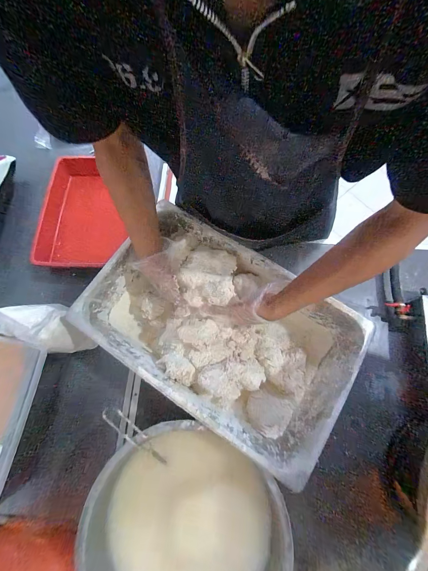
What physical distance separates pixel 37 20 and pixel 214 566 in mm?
787

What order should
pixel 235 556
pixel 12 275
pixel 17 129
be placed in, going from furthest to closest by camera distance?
pixel 17 129 > pixel 12 275 > pixel 235 556

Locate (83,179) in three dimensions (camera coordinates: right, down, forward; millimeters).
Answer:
(-423, -345, 771)

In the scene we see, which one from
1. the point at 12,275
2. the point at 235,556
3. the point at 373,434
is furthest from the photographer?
the point at 12,275

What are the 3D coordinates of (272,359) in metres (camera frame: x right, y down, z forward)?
(0.133, 0.167, 0.534)

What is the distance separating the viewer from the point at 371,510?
482 mm

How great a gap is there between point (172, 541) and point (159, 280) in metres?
0.478

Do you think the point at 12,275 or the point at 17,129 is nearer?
the point at 12,275

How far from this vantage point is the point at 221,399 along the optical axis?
469 mm

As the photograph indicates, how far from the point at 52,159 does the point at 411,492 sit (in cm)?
127.8

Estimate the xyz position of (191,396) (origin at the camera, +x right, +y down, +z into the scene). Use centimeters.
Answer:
(-4.3, 21.0, 44.9)

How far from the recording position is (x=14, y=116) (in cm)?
97.4

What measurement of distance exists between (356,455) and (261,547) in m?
0.290

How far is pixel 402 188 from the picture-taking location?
0.902 feet

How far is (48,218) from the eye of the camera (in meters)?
0.669

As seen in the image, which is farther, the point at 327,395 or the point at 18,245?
the point at 18,245

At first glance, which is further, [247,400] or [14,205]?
[14,205]

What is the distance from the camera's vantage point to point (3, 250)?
682mm

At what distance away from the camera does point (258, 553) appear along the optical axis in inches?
15.39

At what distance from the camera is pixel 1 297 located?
65.5 cm

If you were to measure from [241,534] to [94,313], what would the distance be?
0.489 metres

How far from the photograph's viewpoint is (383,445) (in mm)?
520

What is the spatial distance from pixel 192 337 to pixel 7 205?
69.8 cm
